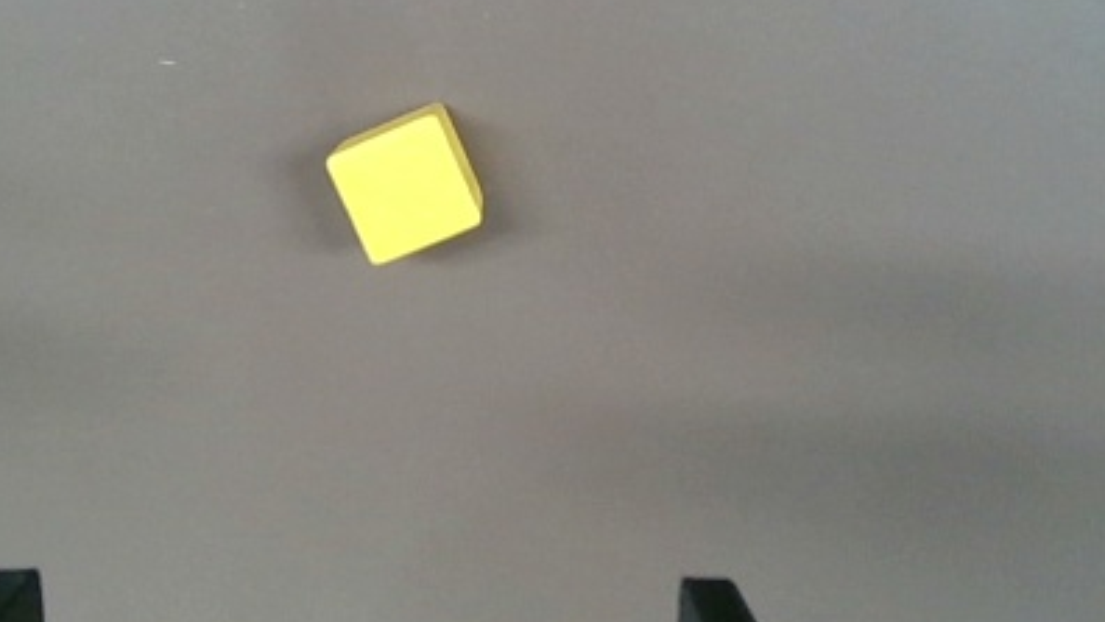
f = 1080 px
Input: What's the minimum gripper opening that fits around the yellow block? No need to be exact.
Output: approximately 52 millimeters
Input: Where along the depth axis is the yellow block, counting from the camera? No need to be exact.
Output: approximately 437 millimeters
